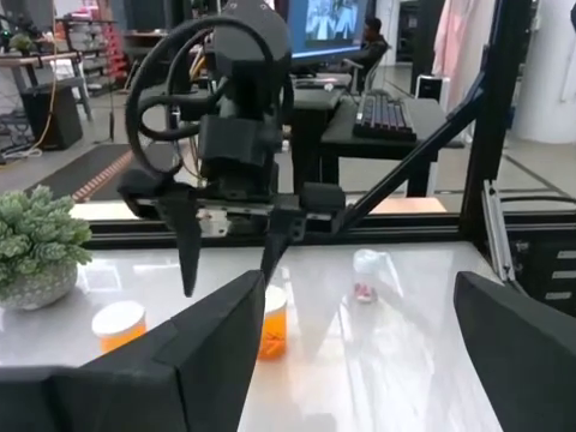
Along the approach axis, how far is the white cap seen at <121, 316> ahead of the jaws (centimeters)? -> Still 23 cm.
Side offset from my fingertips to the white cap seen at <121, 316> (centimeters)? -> For the white cap seen at <121, 316>: 21 cm to the left.
